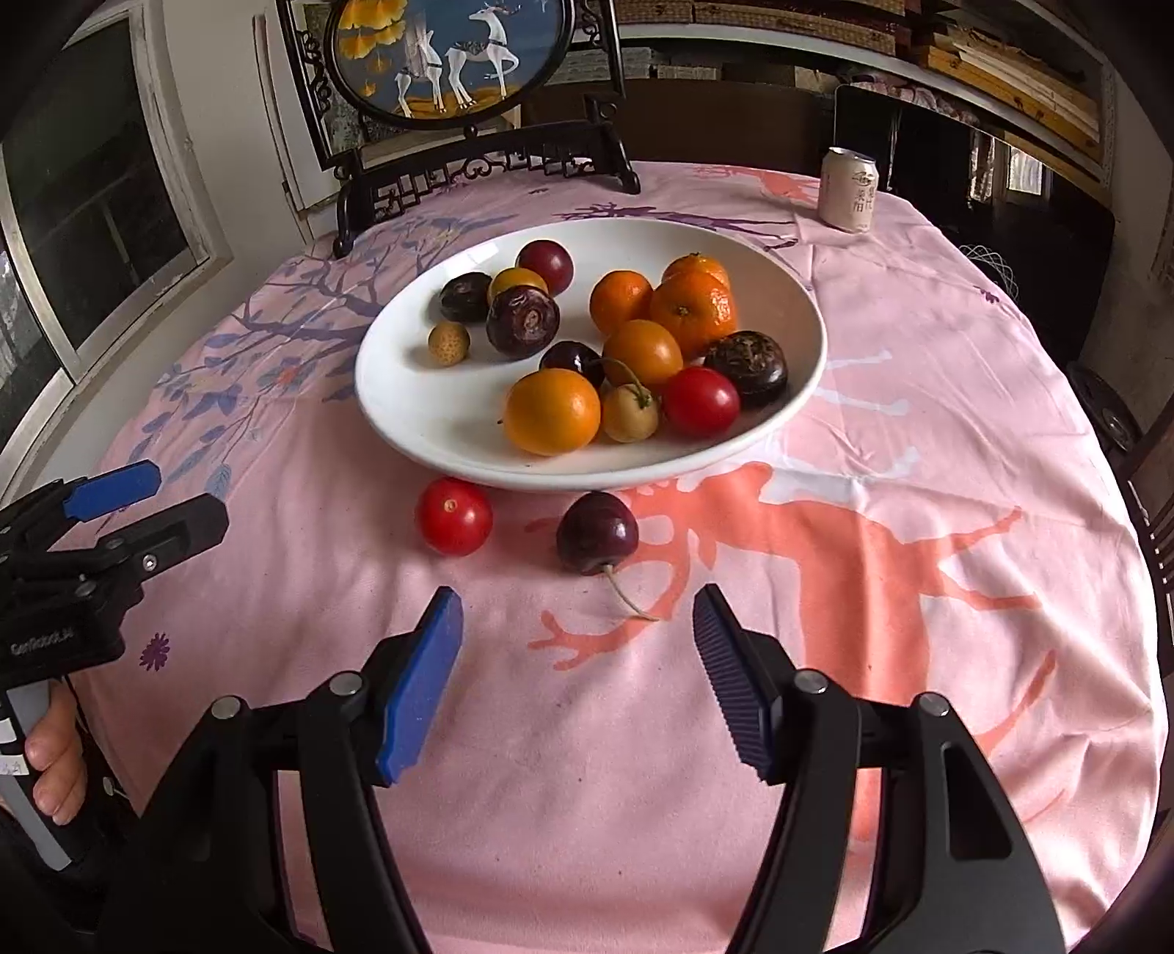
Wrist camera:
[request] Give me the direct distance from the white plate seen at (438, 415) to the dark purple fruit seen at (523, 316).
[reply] Approximately 67 mm.
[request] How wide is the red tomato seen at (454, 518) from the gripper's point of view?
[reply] Approximately 29 mm.
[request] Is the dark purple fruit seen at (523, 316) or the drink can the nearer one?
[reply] The dark purple fruit.
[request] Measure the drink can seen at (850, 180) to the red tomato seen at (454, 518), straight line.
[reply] Approximately 481 mm.
